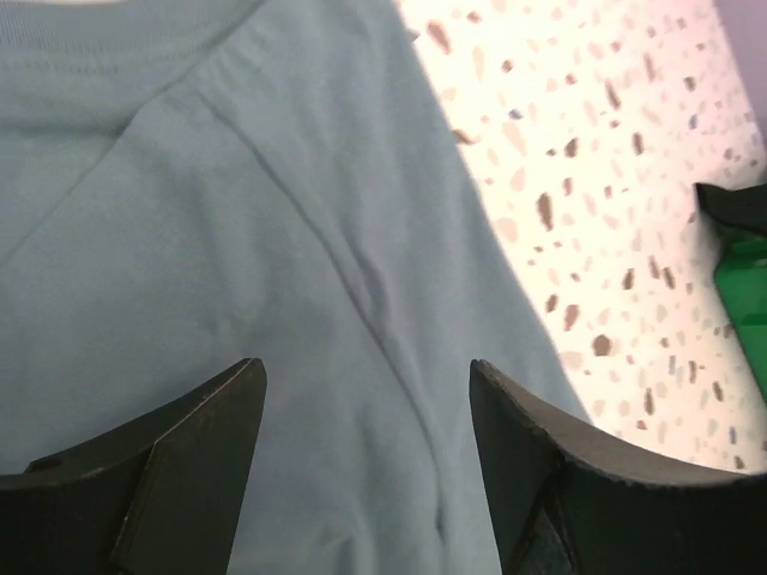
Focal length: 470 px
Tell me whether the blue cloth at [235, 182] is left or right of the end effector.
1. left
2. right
1. left
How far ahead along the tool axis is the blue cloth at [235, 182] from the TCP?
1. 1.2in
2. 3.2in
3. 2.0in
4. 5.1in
2. 3.2in
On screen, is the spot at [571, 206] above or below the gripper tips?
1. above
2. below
1. above
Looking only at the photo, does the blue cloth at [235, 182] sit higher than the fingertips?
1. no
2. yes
2. yes
